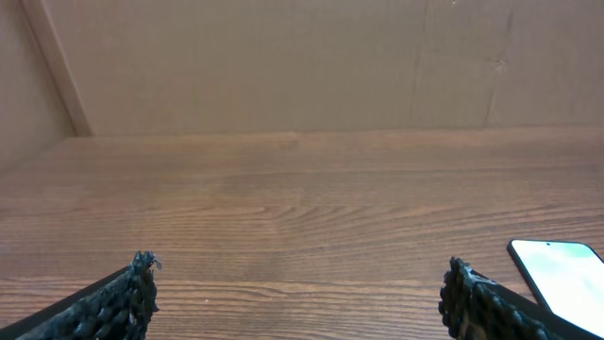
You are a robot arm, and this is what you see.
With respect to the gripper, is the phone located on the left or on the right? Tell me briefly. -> Should be right.
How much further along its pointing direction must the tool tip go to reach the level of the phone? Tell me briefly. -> About 153 millimetres, forward only.
